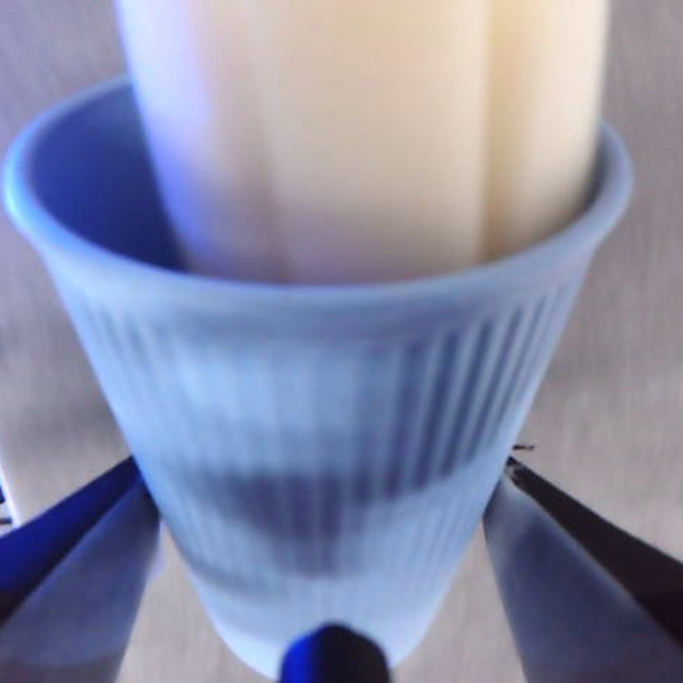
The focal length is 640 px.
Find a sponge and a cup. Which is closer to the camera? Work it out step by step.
Sponge: at (356, 128), depth ~ 11.0 cm
Cup: at (327, 413), depth ~ 7.0 cm
Depths: 7.0 < 11.0
Answer: cup
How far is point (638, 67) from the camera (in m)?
0.183
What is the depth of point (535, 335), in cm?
7.7
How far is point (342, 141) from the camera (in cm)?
11.0
